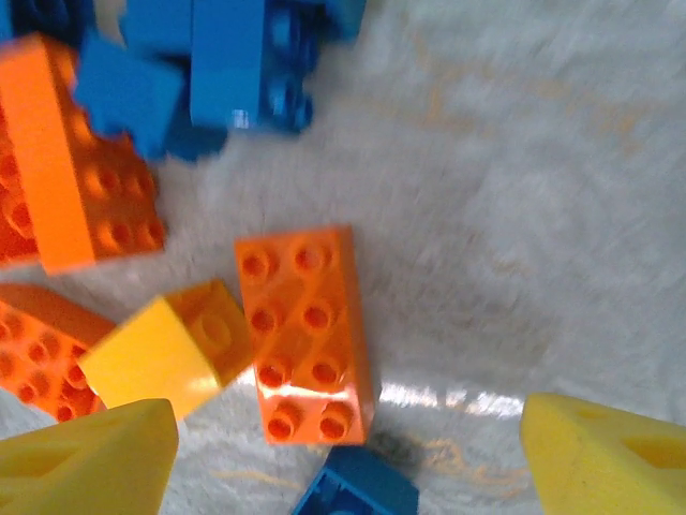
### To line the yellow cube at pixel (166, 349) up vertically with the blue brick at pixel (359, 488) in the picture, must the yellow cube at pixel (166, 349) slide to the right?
Yes

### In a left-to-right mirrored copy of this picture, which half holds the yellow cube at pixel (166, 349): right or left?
Right

